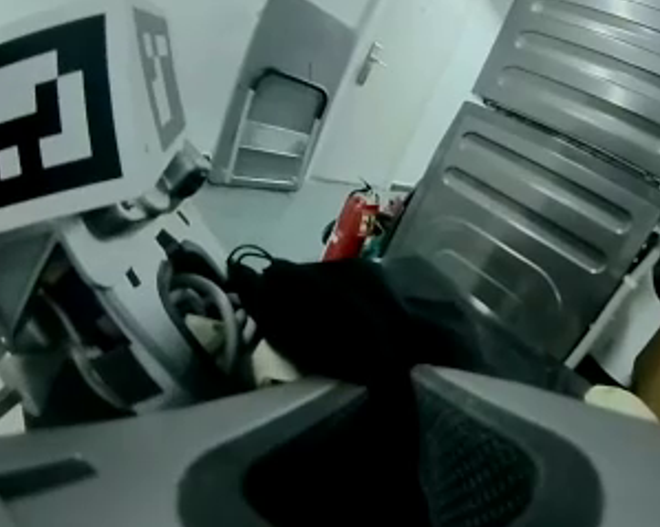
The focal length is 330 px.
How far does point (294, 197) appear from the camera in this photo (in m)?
2.154

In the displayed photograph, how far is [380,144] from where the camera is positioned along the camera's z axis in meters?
2.733

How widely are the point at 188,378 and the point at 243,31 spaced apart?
191.9 centimetres

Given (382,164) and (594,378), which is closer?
(594,378)

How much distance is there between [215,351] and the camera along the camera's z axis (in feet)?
0.528

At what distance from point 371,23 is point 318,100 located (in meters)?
0.742

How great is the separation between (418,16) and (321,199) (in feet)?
5.382

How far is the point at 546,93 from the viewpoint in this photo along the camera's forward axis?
53.5 centimetres

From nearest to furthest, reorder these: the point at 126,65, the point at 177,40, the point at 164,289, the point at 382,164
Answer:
the point at 126,65 < the point at 164,289 < the point at 177,40 < the point at 382,164

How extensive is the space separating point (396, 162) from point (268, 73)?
174.7 centimetres

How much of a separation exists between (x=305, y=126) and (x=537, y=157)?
160.6 cm

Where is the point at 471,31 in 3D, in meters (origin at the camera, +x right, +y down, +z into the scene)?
(1.297, -2.206, 2.480)

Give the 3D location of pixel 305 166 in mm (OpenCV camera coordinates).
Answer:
(-172, -632, 2139)

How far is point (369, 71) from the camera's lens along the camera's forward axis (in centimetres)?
216.6

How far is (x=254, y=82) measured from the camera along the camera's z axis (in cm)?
156.3

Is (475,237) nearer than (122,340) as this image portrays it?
No

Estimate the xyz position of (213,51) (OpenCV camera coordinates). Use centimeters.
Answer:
(-65.3, -106.2, 150.1)

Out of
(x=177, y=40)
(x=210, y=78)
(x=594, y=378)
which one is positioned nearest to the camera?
(x=594, y=378)

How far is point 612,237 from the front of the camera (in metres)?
0.496

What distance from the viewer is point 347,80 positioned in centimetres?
210.8

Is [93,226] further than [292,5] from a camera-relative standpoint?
No

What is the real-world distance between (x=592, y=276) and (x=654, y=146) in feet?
0.937

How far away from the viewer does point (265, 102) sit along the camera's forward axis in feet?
5.493
